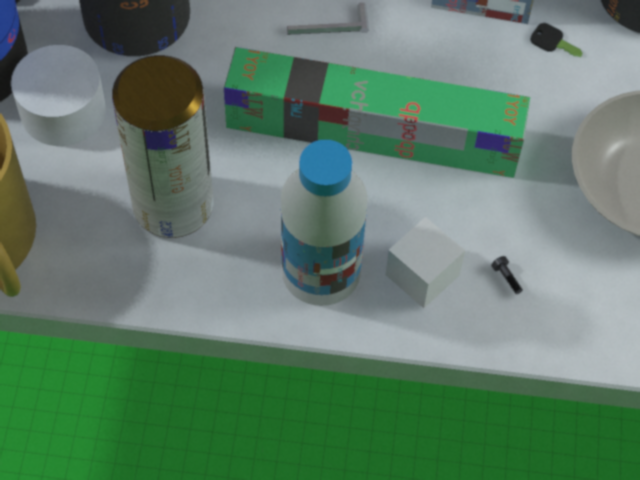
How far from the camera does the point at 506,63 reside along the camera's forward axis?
3.306ft

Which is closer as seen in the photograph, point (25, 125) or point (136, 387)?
point (25, 125)

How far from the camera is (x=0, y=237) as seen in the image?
88.0 centimetres

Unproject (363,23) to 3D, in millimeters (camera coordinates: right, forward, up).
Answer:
(31, 1015, 153)

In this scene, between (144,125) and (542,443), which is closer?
(144,125)

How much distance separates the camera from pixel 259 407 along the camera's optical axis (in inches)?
67.80

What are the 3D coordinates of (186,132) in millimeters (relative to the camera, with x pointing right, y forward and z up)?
(-77, 833, 62)

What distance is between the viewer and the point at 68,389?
68.05 inches

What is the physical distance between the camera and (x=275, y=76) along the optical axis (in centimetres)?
94.0

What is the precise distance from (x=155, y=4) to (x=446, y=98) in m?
0.20

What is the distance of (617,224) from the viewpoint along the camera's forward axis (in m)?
0.91

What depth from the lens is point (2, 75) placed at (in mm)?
965

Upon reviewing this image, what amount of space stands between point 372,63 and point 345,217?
208mm

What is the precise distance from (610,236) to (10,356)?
0.99m

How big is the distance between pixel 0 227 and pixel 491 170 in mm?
322

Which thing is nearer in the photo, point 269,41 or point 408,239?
point 408,239

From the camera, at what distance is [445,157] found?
955 mm
